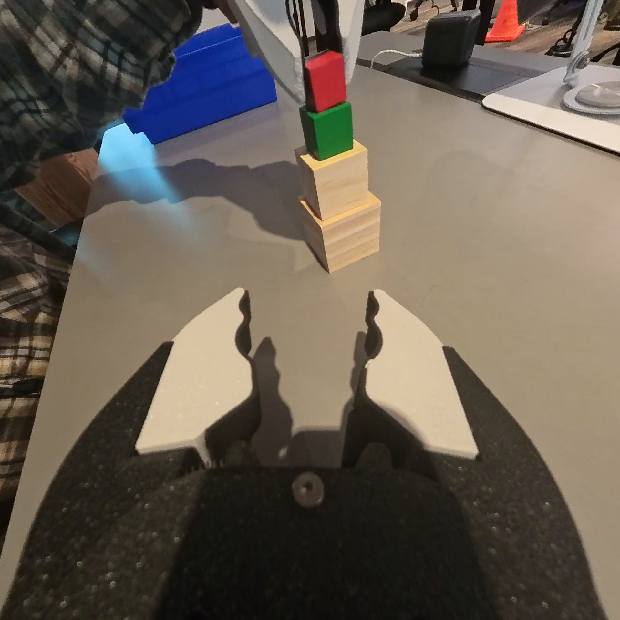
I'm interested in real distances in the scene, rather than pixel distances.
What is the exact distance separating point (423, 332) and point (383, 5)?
117.23 inches

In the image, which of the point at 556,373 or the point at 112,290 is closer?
the point at 556,373

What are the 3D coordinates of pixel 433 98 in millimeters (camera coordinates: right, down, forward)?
(190, -327, 401)

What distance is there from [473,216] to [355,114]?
0.986ft

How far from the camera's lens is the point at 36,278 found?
1.010ft

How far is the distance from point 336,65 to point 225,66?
1.508 ft

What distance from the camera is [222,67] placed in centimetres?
45.4

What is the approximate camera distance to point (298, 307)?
0.218 m

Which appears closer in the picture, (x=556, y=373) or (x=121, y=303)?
(x=556, y=373)

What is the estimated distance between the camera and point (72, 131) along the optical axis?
0.944 feet

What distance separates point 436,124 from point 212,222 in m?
0.325

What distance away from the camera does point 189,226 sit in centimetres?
32.1

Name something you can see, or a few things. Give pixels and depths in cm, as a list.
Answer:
- blue plastic bin (208, 87): 46.9 cm
- biggest wooden cube (345, 231): 20.5 cm
- orange cone (505, 23): 246.4 cm
- plain wooden cube (335, 178): 17.5 cm
- table (470, 268): 20.8 cm
- white tray (536, 110): 31.7 cm

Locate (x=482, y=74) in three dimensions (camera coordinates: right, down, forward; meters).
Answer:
(0.277, -0.378, 0.417)

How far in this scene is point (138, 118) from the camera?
46.8cm

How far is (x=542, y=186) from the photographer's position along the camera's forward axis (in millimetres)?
246

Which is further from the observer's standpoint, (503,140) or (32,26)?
(503,140)

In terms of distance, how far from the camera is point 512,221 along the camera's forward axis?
0.229 meters
